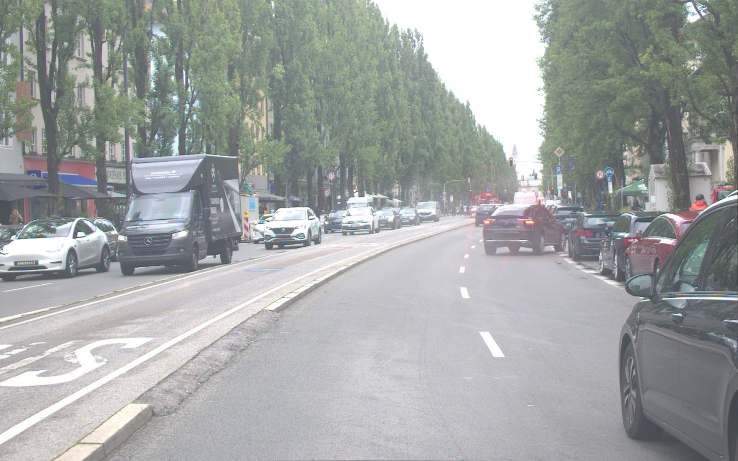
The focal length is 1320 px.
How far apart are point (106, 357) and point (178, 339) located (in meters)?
1.80

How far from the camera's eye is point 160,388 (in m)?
10.5

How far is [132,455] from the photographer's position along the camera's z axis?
8.02 m

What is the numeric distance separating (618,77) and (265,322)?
142 feet

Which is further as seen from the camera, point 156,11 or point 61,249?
point 156,11

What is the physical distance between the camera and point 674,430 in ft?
24.9

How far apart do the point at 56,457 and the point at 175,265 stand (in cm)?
2749

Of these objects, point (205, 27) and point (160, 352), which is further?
point (205, 27)

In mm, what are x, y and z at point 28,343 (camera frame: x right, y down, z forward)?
(-3981, 1380, 15515)

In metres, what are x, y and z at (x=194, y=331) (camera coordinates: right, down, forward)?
(-2.07, 1.26, 15.88)

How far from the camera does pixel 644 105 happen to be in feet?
182

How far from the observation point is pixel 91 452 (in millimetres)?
7728

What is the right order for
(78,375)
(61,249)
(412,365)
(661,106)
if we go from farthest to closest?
(661,106)
(61,249)
(412,365)
(78,375)

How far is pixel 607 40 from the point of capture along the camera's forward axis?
2539 inches

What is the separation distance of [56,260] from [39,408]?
25506mm

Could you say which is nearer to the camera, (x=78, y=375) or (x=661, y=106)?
(x=78, y=375)

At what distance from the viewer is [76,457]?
756cm

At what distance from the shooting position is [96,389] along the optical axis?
10611mm

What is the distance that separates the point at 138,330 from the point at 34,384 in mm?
5156

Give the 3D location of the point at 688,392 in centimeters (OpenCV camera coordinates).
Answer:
(177, 91, 725)

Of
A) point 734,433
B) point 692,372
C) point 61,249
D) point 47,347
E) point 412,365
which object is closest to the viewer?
point 734,433

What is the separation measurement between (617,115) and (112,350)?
4632 centimetres

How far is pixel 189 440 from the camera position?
8718 mm
